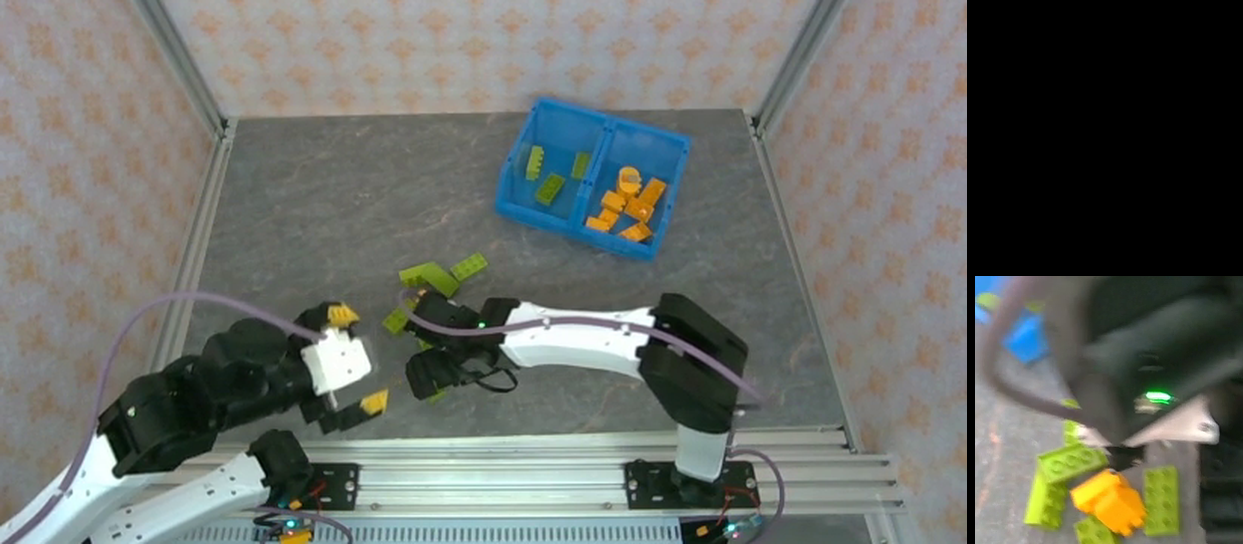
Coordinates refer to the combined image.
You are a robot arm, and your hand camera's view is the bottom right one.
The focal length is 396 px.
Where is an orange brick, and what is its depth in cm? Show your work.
Pixel: (1109, 503)
Endpoints: (1087, 480), (1136, 528)
Size in the image = √((1136 - 1087)² + (528 - 480)²) = 69 px
True size ≈ 6.5 cm
Depth = focal length × true size / size in the image = 396 × 6.5 / 69 = 37.3 cm
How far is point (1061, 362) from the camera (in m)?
0.146
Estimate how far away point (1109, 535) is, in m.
0.358
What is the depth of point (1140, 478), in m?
0.396
